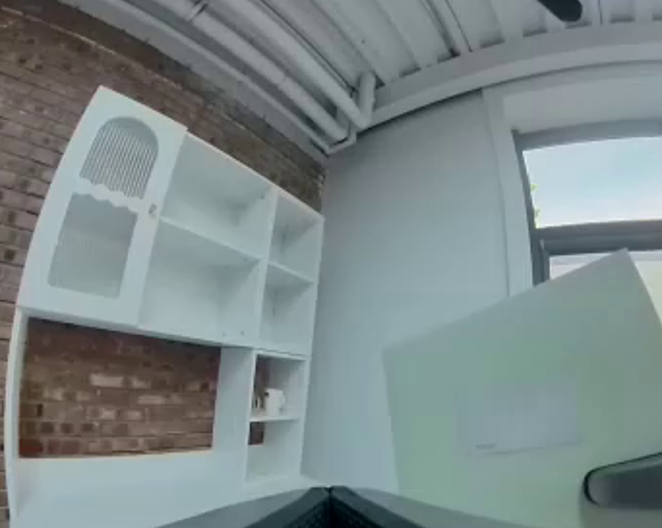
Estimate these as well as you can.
i need the depth for the surface at (560, 198)
No need to be exact.
Answer: ~1.3m
Give the pixel coordinates of any board.
Answer: (542, 403)
i need the depth for the surface at (475, 147)
No need to be exact.
Answer: ~1.4m
